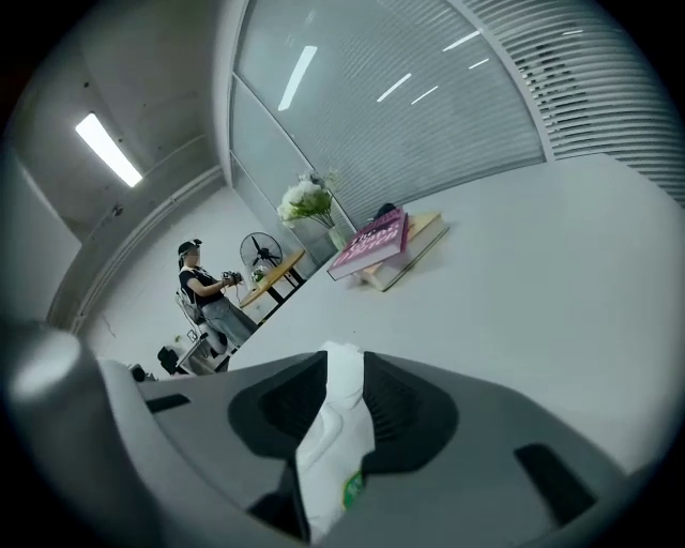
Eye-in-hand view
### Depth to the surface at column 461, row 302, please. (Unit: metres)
0.175 metres

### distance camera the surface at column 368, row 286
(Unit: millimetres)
345 millimetres

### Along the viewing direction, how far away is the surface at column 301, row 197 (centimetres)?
39.8 centimetres

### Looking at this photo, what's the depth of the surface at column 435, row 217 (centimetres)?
30.9 centimetres

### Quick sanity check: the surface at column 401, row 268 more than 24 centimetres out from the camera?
yep

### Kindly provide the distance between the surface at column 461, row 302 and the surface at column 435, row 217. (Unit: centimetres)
21.0 centimetres

